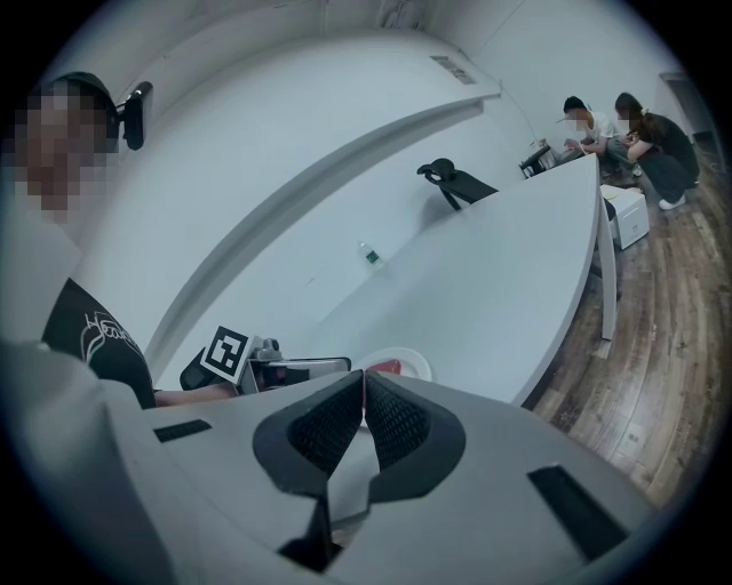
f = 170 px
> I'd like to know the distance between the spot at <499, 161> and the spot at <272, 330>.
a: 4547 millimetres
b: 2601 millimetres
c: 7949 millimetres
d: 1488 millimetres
b: 2601 millimetres
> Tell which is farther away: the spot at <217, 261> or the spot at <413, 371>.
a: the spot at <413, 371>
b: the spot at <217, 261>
b: the spot at <217, 261>
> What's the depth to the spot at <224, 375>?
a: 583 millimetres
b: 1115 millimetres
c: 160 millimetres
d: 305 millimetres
c: 160 millimetres
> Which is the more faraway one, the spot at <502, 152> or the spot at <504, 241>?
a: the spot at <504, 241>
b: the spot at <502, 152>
b: the spot at <502, 152>
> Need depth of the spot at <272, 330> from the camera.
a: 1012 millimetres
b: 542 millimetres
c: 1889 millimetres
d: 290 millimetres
a: 1012 millimetres
